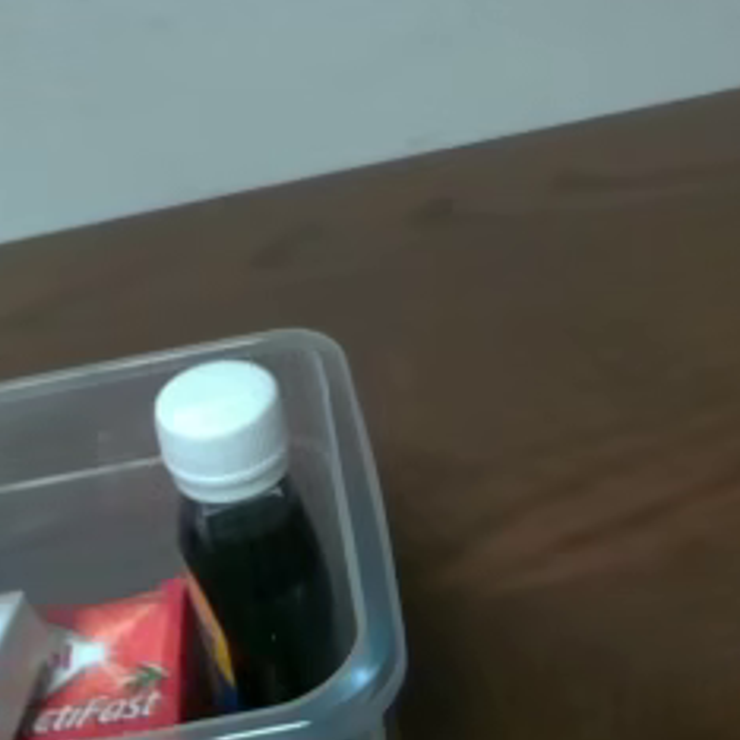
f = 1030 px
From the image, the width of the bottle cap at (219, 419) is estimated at 2.7 cm.
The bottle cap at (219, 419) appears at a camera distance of 21.9 cm.
